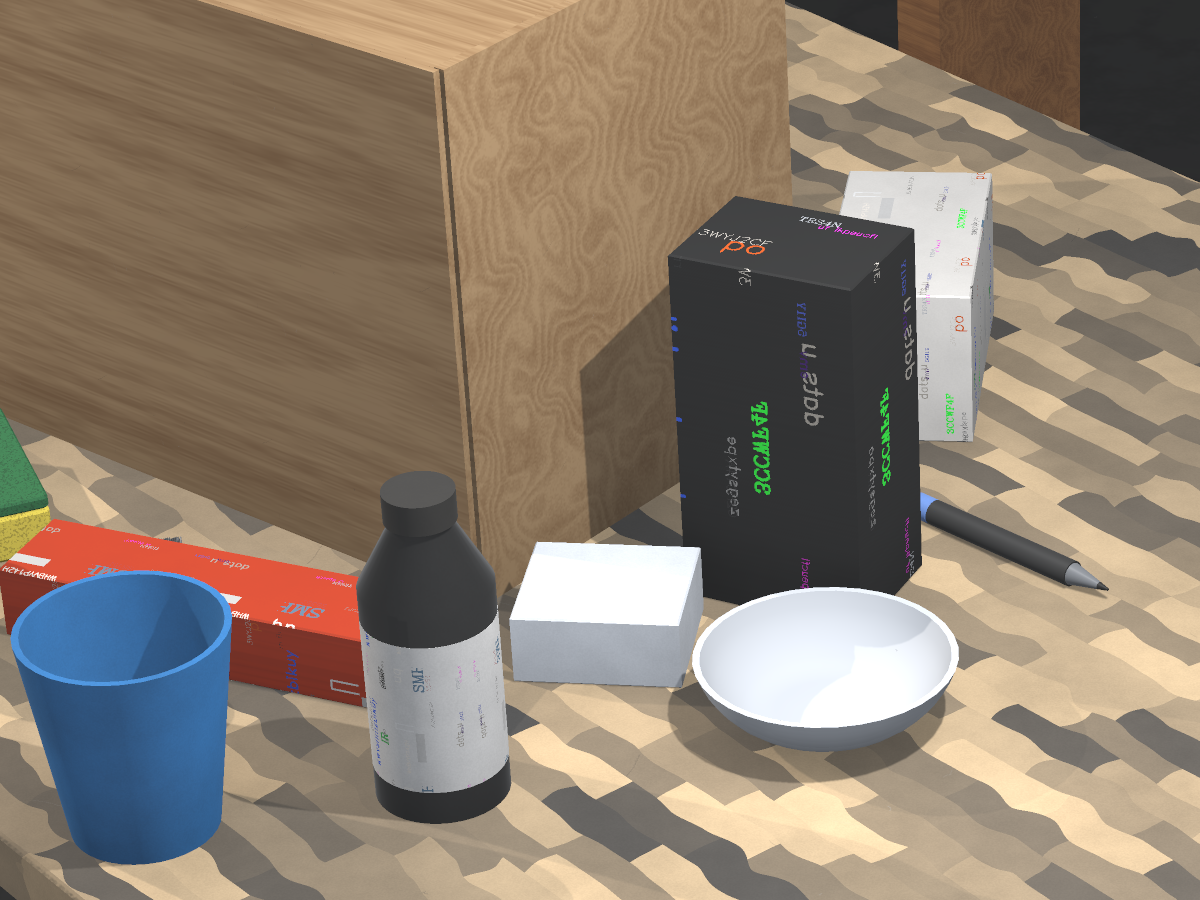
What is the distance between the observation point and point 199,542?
1.96m

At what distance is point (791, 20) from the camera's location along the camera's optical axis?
8.007 feet

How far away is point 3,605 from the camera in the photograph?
6.202 feet

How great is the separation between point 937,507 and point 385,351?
260 millimetres

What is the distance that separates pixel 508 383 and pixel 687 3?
185mm

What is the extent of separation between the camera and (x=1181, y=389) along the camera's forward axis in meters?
2.04

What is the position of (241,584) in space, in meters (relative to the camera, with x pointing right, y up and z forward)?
(-0.154, -0.058, 1.858)

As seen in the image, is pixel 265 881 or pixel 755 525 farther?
pixel 755 525

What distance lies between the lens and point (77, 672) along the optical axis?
175.9cm

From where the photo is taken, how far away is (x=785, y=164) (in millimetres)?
1978

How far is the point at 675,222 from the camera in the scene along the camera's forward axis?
192.6 centimetres

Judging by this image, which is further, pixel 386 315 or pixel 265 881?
pixel 386 315

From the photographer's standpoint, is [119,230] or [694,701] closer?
[694,701]

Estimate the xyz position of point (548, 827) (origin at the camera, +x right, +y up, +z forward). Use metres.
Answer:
(-0.021, -0.152, 1.743)

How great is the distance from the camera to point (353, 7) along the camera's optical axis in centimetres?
183.8

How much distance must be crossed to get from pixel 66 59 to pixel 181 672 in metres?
0.36

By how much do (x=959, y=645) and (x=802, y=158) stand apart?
19.54 inches
